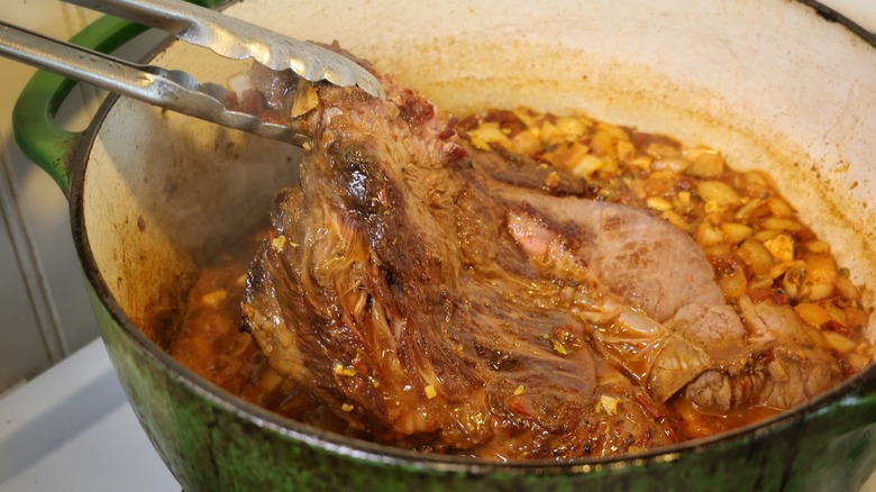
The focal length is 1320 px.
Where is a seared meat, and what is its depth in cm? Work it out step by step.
Position in the image: (491, 298)
Edges: (275, 226), (823, 388)
Apparent size = sqrt((823 - 275)^2 + (388 - 226)^2) = 571 px
Real size: about 20.0 cm
Distance = focal length * real size / apparent size = 1320 * 20.0 / 571 = 46.2 cm
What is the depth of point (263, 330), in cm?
45.2
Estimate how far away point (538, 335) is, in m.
0.472
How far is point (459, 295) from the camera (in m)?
0.471
